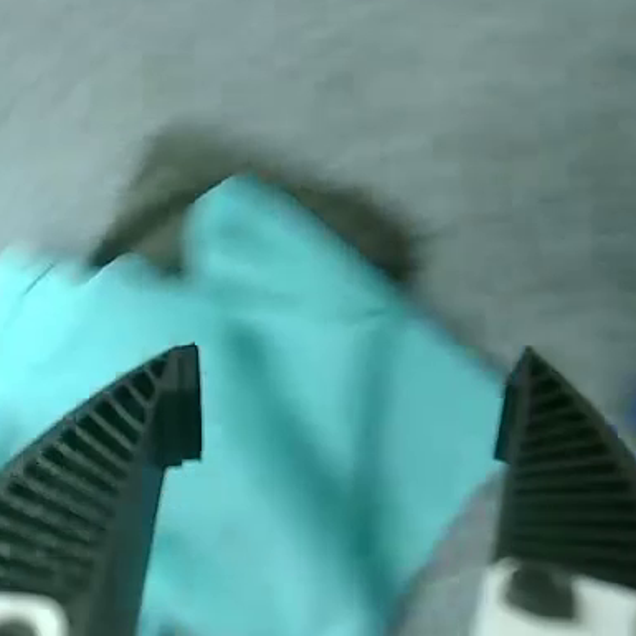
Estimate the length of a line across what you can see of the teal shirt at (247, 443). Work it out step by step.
Real span ≈ 21.7 cm
Edges: (19, 248), (408, 580)
Apparent span = √((408 - 19)² + (580 - 248)²) = 511 px
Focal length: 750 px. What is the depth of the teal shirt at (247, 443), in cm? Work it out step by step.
Depth = focal length × real span / apparent span = 750 × 21.7 / 511 = 31.8 cm
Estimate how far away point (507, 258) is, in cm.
30.0
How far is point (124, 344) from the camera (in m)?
0.320
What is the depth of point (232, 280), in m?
0.311
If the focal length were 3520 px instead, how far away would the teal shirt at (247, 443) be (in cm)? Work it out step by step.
Depth = focal length × real span / apparent span = 3520 × 21.7 / 511 = 149.5 cm
